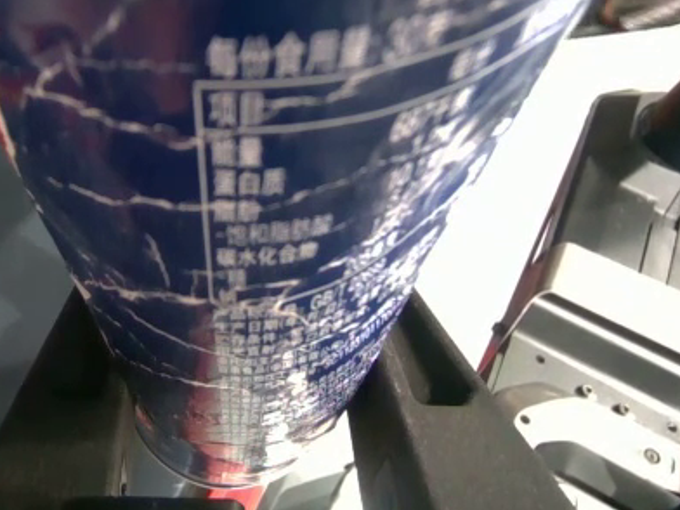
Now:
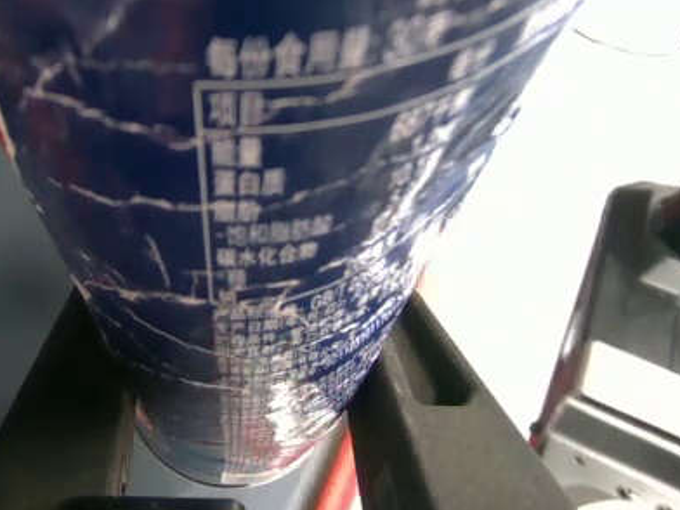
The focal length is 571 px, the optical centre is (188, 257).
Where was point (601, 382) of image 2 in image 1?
[571, 282]
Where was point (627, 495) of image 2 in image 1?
[585, 393]
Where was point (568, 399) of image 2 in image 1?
[534, 299]
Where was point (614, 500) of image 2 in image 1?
[571, 398]
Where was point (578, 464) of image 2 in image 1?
[539, 362]
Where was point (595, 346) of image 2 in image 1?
[568, 247]
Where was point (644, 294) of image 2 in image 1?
[622, 199]
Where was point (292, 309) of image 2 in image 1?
on the gripper
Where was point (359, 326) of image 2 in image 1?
on the gripper
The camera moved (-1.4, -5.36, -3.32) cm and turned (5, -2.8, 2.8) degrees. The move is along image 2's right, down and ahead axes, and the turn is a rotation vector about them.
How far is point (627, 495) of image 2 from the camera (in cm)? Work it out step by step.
Same point in image 1: (585, 393)
Lens distortion: small
Corrected for the turn = (585, 393) rotated by (-5, 2.8, -2.8) degrees = (646, 431)
Disparity in y = 431 - 495 = -64 px
Pixels from centre = 431 - 257 = 174 px
Depth = (focal length * move down - pixels from centre * move ahead) / disparity = (571 * (-5.36) - 174 * (-3.32)) / (-64) = (-3060.56 - (-577.68)) / (-64) = -2482.88 / (-64) = 38.8 cm
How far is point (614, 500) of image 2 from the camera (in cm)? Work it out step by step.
Same point in image 1: (571, 398)
Lens distortion: too large to triangulate
Depth by eye ~ 37.8 cm
